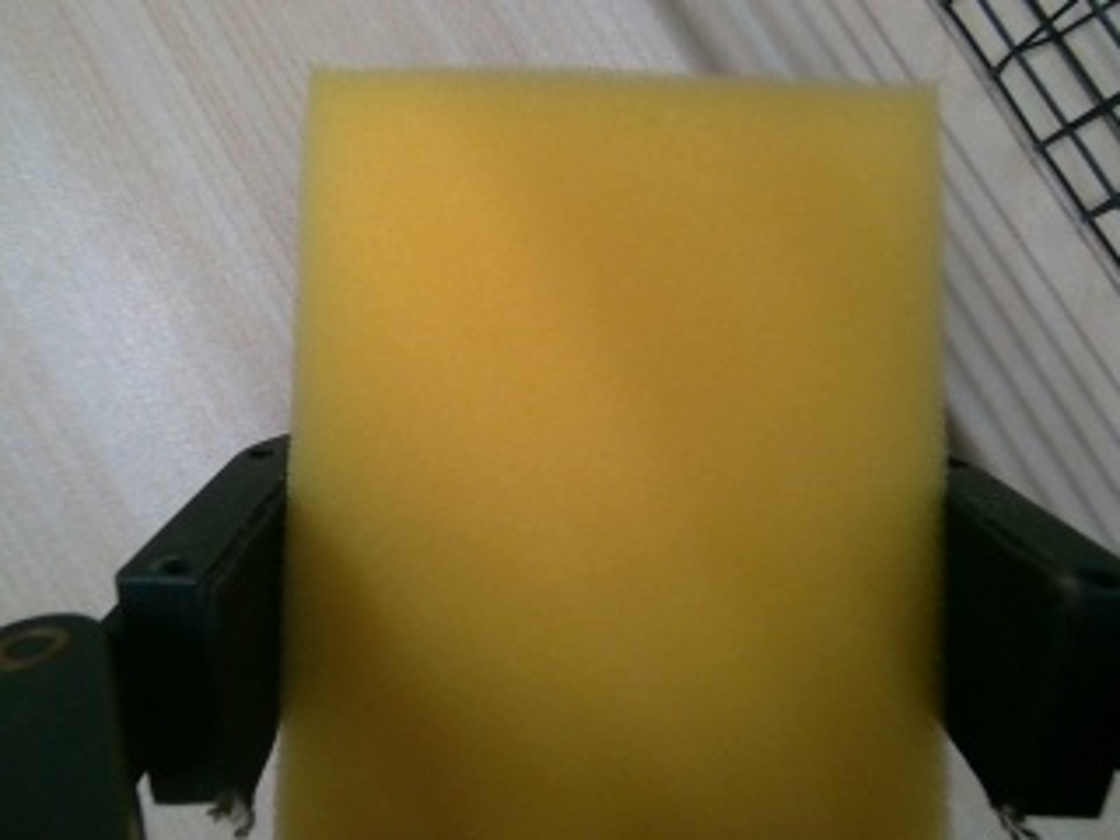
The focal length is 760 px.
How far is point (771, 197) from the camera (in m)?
0.074
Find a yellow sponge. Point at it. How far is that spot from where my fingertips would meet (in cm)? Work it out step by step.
Where the fingertips would meet: pixel (576, 463), depth ≈ 11.2 cm
Yellow sponge: pixel (614, 551), depth ≈ 7.3 cm
Ahead = object depth − fingertip depth = 7.3 − 11.2 = -3.9 cm
Right of the fingertips ≈ 0.1 cm
Down from the fingertips ≈ 0.6 cm
Straight-line distance = √(ahead² + right² + down²) = √((-3.9)² + 0.1² + 0.6²) = 3.9 cm
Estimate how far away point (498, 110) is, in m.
0.073
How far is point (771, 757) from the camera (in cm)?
7.3
